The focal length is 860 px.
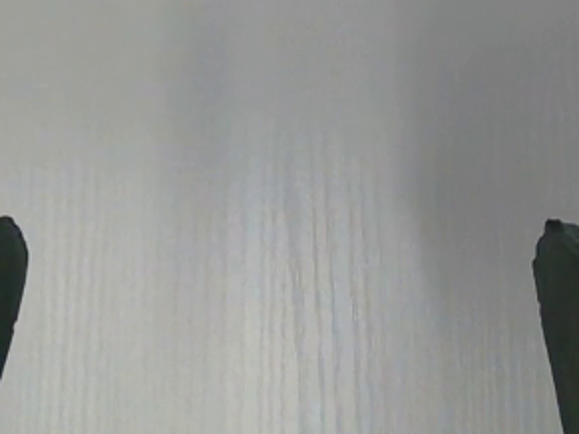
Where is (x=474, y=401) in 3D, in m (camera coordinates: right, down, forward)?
(0.051, 0.050, 0.239)

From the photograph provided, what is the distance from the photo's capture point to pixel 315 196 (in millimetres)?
252

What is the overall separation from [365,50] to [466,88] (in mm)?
32

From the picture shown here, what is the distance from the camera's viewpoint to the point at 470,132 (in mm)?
235

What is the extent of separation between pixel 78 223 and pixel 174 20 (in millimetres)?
74

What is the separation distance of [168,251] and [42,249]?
4.8cm

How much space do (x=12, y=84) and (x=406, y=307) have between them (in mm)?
152

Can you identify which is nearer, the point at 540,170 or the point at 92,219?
the point at 540,170

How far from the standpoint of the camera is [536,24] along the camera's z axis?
226 millimetres

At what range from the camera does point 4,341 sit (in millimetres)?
147

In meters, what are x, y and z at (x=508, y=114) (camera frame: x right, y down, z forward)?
(0.060, -0.028, 0.231)

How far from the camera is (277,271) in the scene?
0.847 ft

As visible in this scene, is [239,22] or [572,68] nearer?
[572,68]

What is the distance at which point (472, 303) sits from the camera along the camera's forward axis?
0.779 feet

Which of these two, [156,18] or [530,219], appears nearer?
[530,219]

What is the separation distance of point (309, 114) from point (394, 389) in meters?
0.08

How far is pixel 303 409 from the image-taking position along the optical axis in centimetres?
25.8

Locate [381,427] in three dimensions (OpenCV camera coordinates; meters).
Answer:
(0.026, 0.059, 0.249)

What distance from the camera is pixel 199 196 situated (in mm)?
266

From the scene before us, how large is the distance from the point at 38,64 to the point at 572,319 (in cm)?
21.3

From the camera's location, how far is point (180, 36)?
265 mm
